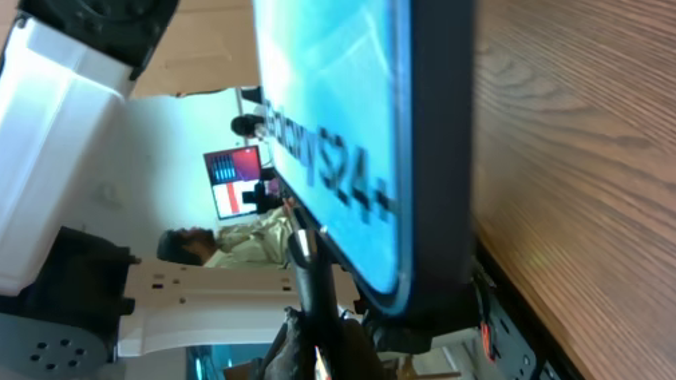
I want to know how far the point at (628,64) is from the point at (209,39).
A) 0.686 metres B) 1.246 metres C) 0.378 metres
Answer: A
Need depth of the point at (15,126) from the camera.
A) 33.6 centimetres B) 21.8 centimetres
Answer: B
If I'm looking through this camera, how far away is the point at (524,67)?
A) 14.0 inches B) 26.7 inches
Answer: A
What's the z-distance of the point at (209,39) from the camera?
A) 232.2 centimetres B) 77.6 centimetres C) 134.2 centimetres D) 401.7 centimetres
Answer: B
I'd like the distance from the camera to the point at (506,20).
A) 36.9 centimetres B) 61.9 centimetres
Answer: A
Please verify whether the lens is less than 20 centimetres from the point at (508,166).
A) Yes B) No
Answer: B
